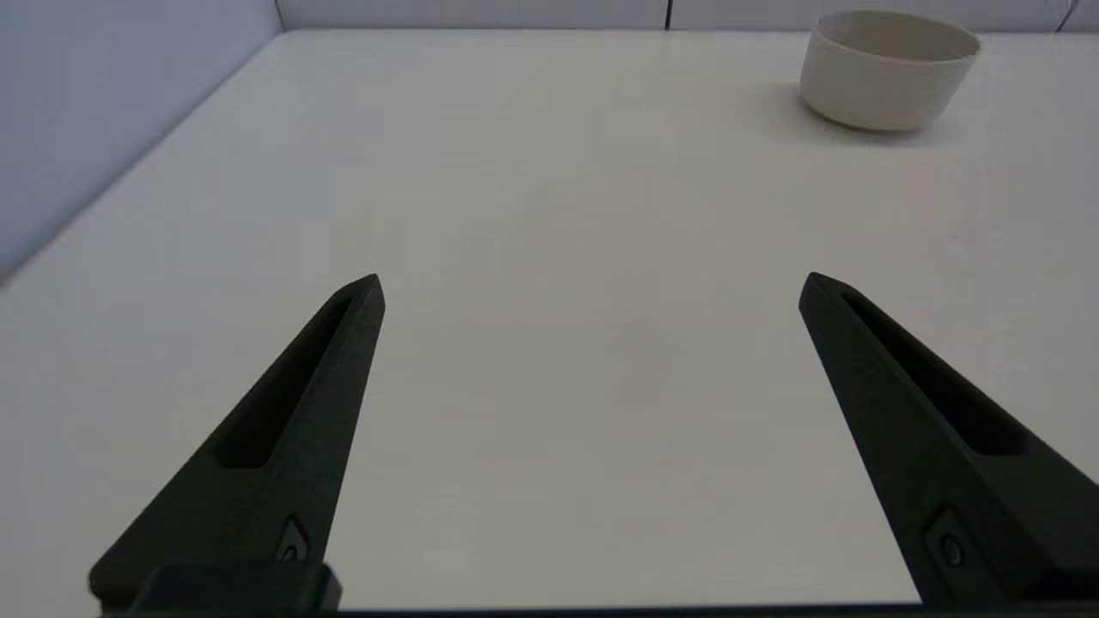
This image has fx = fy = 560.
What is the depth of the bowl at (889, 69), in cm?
37.9
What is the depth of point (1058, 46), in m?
0.540
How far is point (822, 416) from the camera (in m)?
0.226
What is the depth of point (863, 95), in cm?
38.9
